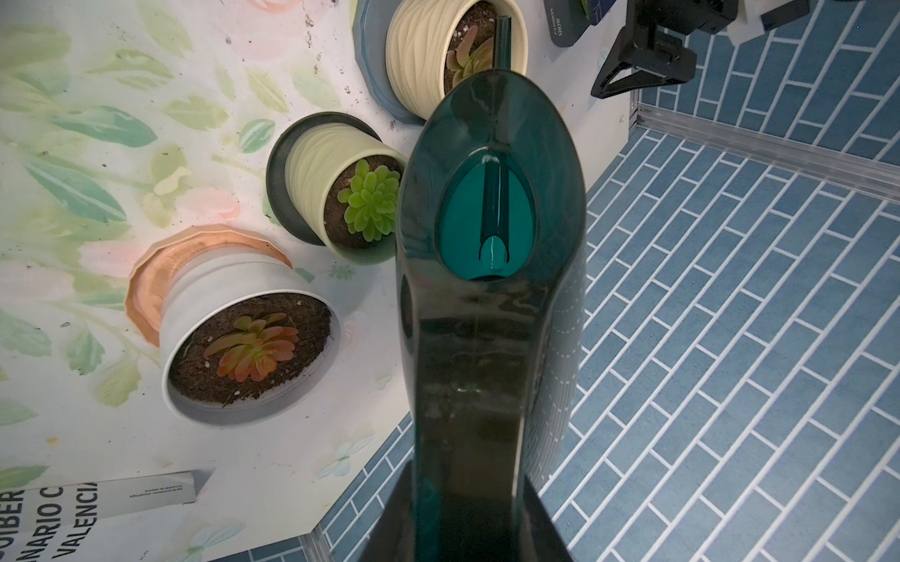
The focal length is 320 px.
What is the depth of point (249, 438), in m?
0.455
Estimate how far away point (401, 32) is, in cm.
28.0
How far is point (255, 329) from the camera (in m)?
0.256
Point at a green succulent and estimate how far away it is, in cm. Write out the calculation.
Location: (370, 195)
Edge pixels: (364, 236), (370, 171)
Size in the image = √((370 - 364)² + (236 - 171)²) = 65 px
True size ≈ 5.6 cm
Depth = focal length · true size / size in the image = 320 · 5.6 / 65 = 27.6 cm
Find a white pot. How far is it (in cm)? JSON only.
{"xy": [232, 274], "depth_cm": 24.2}
